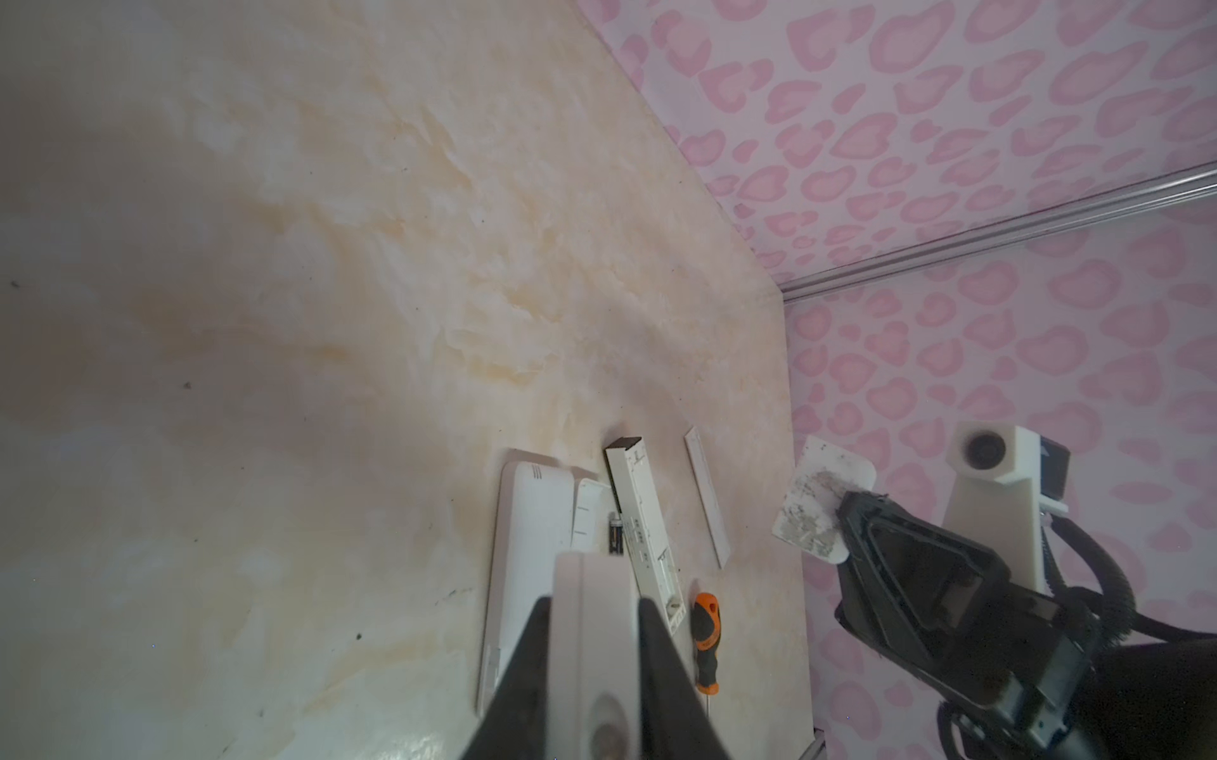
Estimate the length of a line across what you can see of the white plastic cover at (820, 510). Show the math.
True size ≈ 5.4 cm
Endpoints: (805, 552), (844, 449)
Size in the image = sqrt((844 - 805)^2 + (552 - 449)^2) = 110 px
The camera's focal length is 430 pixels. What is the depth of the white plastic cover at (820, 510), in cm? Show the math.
Distance from the camera = focal length * true size / size in the image = 430 * 5.4 / 110 = 21.1 cm
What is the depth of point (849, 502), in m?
0.209
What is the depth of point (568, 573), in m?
0.078
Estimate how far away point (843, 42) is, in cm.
45.5
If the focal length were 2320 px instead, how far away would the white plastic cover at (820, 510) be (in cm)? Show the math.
Distance from the camera = focal length * true size / size in the image = 2320 * 5.4 / 110 = 113.9 cm
